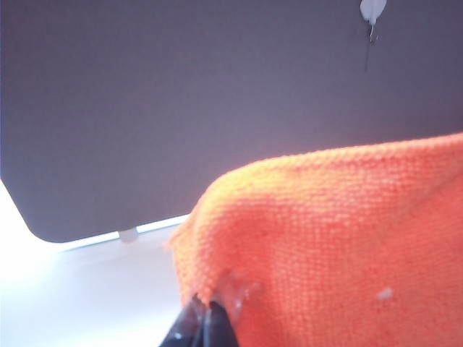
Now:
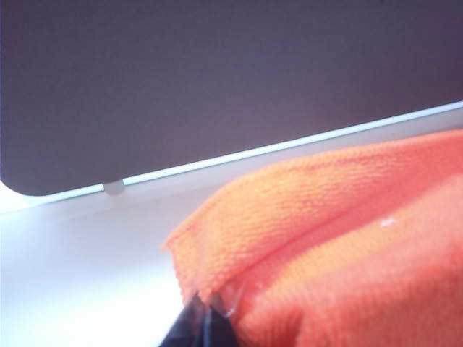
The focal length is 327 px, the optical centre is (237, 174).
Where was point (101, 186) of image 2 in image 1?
[117, 233]
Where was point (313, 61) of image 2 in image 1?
[306, 123]
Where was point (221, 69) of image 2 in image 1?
[227, 131]
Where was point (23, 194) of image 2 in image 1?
[46, 240]
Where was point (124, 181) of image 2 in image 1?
[138, 229]
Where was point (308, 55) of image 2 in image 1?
[301, 118]
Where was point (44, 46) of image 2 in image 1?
[82, 114]
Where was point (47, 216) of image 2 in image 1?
[67, 262]
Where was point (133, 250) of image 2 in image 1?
[144, 293]
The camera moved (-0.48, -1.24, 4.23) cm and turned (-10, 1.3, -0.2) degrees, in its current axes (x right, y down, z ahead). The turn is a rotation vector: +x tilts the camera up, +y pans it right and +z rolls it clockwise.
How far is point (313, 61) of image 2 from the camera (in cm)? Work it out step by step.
Match in image 1: (306, 123)
Lens distortion: small
With the camera's turn undone = (306, 123) rotated by (10, -1.3, 0.2) degrees = (301, 63)
Parallax in x = 301 − 313 = -12 px
Pixels from centre = 301 − 237 = 64 px
Depth = (focal length × move right − pixels from centre × move ahead) ÷ parallax = (327 × (-0.48) − 64 × 4.23) ÷ (-12) = (-156.96 − 270.72) ÷ (-12) = -427.68 ÷ (-12) = 35.6 cm
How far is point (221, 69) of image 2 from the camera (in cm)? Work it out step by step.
Match in image 1: (227, 131)
Lens distortion: small
With the camera's turn undone = (227, 131) rotated by (10, -1.3, 0.2) degrees = (219, 71)
Parallax in x = 219 − 221 = -2 px, too small to triangulate
Depth by eye ≈ 33.0 cm
